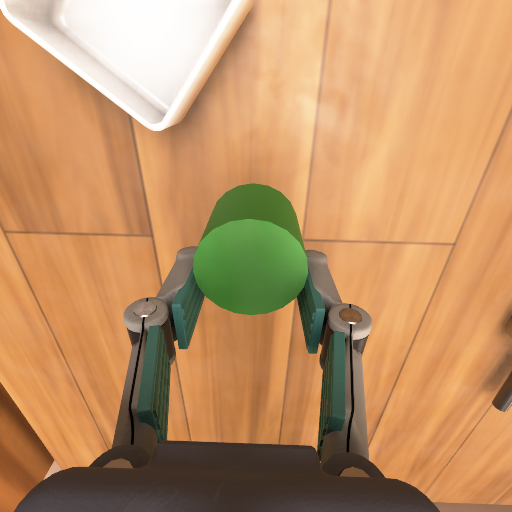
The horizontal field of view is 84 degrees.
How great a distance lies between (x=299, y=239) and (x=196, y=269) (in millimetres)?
44

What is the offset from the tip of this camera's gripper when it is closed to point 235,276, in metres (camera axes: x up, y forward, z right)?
(0.005, -0.016, -0.006)

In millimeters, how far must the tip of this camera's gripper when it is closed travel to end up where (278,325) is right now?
197

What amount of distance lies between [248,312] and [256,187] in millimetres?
60

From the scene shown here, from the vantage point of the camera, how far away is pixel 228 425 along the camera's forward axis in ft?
1.398

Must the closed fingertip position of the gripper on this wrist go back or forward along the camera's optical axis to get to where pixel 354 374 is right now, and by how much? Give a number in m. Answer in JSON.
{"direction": "back", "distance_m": 0.049}

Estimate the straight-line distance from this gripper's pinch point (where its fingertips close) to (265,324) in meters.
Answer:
0.195

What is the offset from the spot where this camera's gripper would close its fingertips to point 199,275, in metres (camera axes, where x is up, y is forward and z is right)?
(0.005, -0.015, -0.021)

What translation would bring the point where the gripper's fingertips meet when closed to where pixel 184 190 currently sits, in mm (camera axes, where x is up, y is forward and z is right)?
(69, 107, -59)

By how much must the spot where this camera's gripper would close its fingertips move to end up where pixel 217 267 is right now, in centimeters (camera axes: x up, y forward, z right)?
(0.9, -1.8, -1.4)

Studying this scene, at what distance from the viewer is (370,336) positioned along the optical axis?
0.325 m

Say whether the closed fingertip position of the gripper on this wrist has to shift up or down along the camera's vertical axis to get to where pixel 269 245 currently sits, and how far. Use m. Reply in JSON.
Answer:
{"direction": "up", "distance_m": 0.018}

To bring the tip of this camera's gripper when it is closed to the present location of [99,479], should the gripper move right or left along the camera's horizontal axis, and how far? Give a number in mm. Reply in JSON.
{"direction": "left", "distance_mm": 24}

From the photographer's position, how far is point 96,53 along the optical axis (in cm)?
19.1

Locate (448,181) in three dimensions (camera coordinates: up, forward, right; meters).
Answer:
(0.061, 0.234, 0.158)

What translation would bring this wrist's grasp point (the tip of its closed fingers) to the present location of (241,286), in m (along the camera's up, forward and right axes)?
(0.000, -0.013, -0.004)

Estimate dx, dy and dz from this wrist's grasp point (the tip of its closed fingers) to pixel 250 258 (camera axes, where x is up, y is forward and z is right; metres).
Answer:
(0.012, -0.020, 0.000)

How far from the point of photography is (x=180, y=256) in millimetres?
132

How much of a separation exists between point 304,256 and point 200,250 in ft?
0.137

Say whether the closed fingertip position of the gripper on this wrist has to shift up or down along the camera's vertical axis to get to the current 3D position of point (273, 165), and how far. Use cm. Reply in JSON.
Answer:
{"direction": "up", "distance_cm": 8.7}
